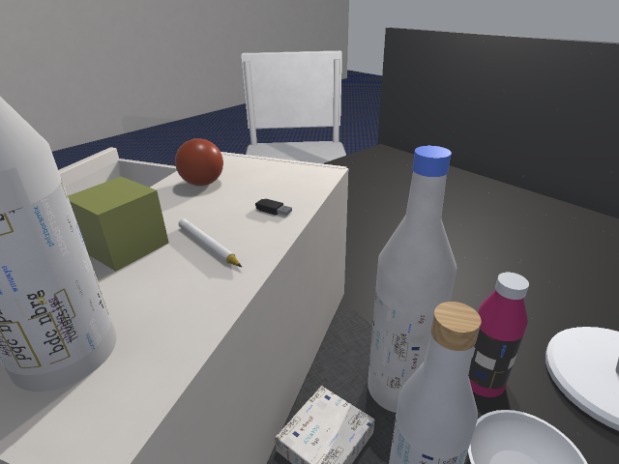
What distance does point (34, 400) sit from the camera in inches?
9.63

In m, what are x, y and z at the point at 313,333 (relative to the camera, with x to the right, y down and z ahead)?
(0.006, 0.129, 0.519)

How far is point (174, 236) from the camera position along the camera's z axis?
0.404 m

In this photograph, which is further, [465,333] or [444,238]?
[444,238]

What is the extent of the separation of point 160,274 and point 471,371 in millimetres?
372

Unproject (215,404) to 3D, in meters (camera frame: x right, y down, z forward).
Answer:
(-0.067, 0.123, 0.291)

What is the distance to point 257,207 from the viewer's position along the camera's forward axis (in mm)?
446

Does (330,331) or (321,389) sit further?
(330,331)

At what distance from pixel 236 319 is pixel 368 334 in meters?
0.319

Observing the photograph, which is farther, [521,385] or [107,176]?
[107,176]

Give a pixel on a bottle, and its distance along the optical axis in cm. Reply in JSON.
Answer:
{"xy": [499, 335], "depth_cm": 44.0}

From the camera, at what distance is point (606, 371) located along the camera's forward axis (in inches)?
19.50

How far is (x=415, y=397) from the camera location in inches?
12.07

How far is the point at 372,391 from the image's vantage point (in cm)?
48.4

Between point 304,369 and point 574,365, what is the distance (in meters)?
0.333

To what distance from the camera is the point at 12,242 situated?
0.203 meters

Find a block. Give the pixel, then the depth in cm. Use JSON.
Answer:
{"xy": [119, 221], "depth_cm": 34.4}

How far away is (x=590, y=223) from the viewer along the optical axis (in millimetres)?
833

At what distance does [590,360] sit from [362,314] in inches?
11.53
